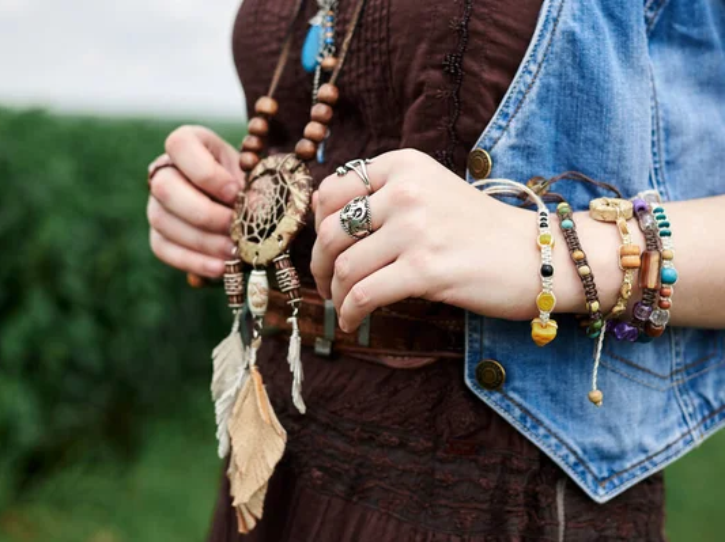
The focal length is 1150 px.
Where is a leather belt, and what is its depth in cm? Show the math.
Position in the image: (378, 329)
Opposite edges: (264, 319), (463, 336)
Size in pixels = sqrt((463 - 264)**2 + (336 - 319)**2) = 200 px
Physical size ~ 10.7 cm
Depth = focal length * physical size / size in pixels = 1150 * 10.7 / 200 = 61.5 cm
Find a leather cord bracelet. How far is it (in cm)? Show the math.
Position in the image: (581, 269)
Opposite edges: (562, 203), (599, 334)
Size in pixels = sqrt((599 - 562)**2 + (334 - 203)**2) = 136 px
Physical size ~ 6.6 cm
Depth = focal length * physical size / size in pixels = 1150 * 6.6 / 136 = 55.8 cm
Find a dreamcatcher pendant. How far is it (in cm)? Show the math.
Position in the image: (234, 362)
Opposite edges: (240, 527), (275, 155)
Size in pixels = sqrt((275 - 240)**2 + (527 - 155)**2) = 374 px
Physical size ~ 20.8 cm
Depth = focal length * physical size / size in pixels = 1150 * 20.8 / 374 = 64.0 cm
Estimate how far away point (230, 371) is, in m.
0.667
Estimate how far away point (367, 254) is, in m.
0.556
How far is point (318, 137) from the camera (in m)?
0.650
